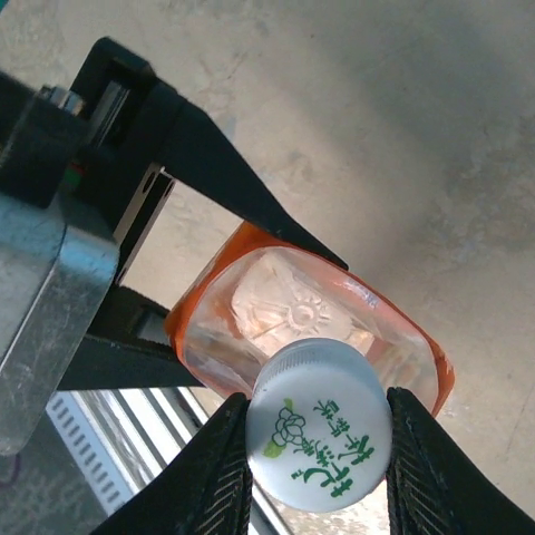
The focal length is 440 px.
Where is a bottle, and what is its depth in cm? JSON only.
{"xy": [265, 294], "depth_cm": 14.3}
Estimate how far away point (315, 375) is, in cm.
8.4
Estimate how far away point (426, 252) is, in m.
0.34
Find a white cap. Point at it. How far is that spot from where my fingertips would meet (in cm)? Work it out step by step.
Where the fingertips would meet: pixel (321, 413), depth ≈ 9.6 cm
White cap: pixel (320, 412), depth ≈ 8.4 cm
Ahead = object depth - fingertip depth = 8.4 - 9.6 = -1.2 cm
Right of the fingertips ≈ 0.0 cm
Down from the fingertips ≈ -0.4 cm
Straight-line distance = sqrt(ahead^2 + right^2 + down^2) = sqrt((-1.2)^2 + 0.0^2 + (-0.4)^2) = 1.3 cm
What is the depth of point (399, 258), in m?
0.34
